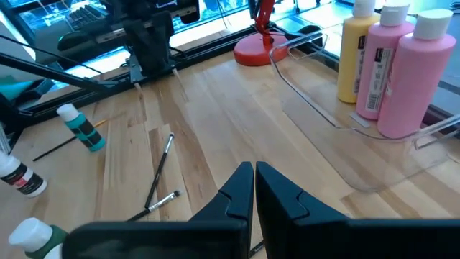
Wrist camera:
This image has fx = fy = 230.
<question>Grasp planning: width of the small teal bottle (millimeters)? A rough figure will do.</question>
<answer>32</answer>
<question>Give the true size of the small teal bottle along its longest axis. (in millimeters) A rough figure will do.</question>
<answer>104</answer>
